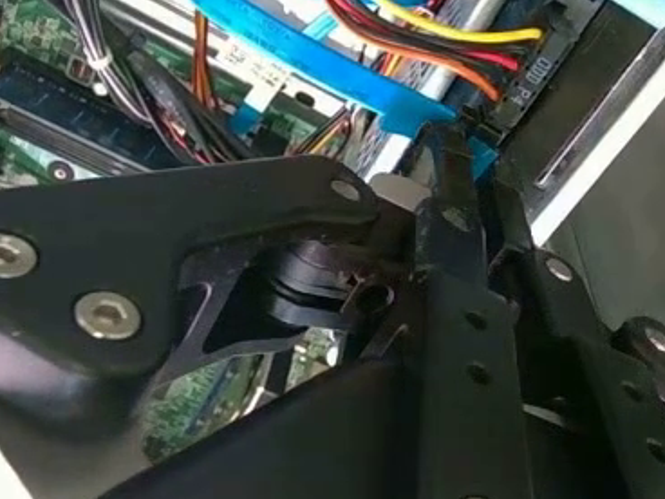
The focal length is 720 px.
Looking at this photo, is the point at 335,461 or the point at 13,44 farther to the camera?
the point at 13,44

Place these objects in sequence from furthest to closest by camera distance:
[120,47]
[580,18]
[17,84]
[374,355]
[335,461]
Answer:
1. [17,84]
2. [120,47]
3. [580,18]
4. [374,355]
5. [335,461]

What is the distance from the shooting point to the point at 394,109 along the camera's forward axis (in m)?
0.158

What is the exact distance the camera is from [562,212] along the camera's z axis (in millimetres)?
161

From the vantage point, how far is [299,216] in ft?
0.332

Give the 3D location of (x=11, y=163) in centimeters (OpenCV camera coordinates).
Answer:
(-14.4, -3.9, 34.0)

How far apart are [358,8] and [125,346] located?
0.320 feet

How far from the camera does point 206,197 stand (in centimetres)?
9.5

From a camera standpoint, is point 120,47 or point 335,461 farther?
point 120,47

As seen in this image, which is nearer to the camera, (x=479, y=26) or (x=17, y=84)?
(x=479, y=26)

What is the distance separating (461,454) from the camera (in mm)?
69

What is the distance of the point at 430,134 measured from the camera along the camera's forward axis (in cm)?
14.7

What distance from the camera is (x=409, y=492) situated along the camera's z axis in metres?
0.065

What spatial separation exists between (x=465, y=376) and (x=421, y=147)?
0.075 metres

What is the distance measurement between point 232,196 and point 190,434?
35.2 cm

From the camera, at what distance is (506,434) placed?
7.4cm

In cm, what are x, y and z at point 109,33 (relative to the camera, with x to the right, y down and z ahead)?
(-7.1, -6.9, 23.6)

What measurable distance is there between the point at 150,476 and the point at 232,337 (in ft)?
0.134

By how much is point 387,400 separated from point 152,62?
196 mm

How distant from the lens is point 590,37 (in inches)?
5.51

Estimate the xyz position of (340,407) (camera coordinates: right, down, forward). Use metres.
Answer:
(0.001, 0.017, 0.078)

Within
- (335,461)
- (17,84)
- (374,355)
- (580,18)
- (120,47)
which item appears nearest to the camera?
(335,461)

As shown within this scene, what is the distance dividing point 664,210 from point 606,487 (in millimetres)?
169
